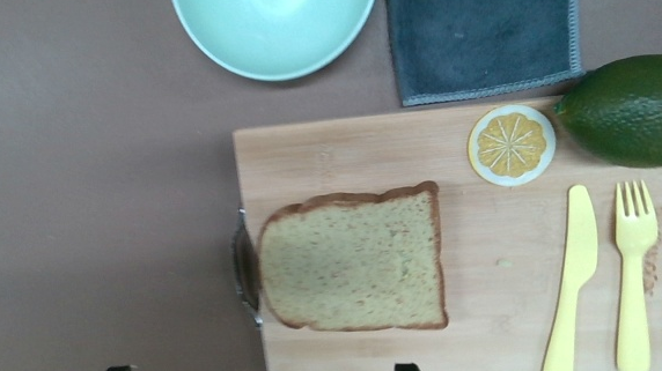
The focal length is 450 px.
Q1. What's the straight distance from the pale yellow knife at (581, 250) over to the wooden board at (504, 232), in inches? Leave out the unit.
A1. 2.2

Q2. I need the width of the lemon slice at (512, 140). Measure in inches. Leave out the unit.
A2. 2.3

Q3. Find the depth of the wooden board at (504, 232). Measure in inches. Leave out the unit.
A3. 13.3

Q4. Report the depth value at the pale yellow knife at (581, 250). Measure in inches. Leave out the unit.
A4. 13.0

